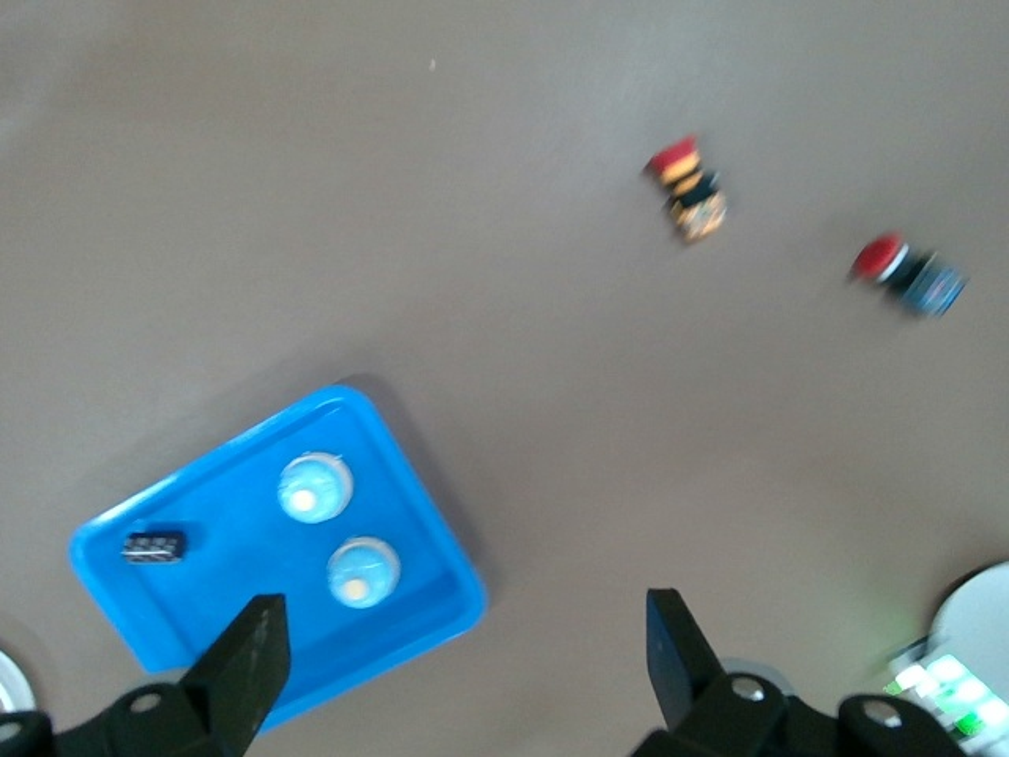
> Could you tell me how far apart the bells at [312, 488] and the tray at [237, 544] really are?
Somewhere around 0.123m.
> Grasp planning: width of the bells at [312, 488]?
Something like 0.063m.
